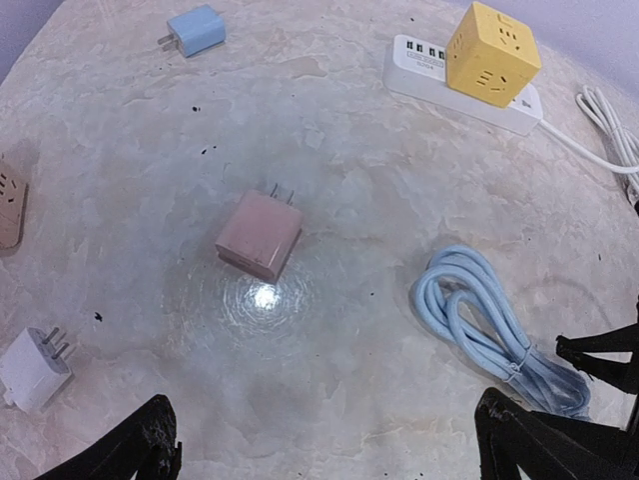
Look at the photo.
- Give me the depth of the table seen at (x=120, y=150).
- Depth: 240 mm.
- So how far away from us is the point at (x=261, y=189) in this picture?
- Around 246 mm.
- Which sits in front relative to the camera, the pink plug seen at (x=260, y=235) or the point at (x=440, y=60)?
- Should be the pink plug seen at (x=260, y=235).
- How far does the point at (x=470, y=376) lie from the point of view of this shot?
- That's 226 mm.
- What's the range from the camera to the point at (x=501, y=335)?
- I'd say 217 mm.
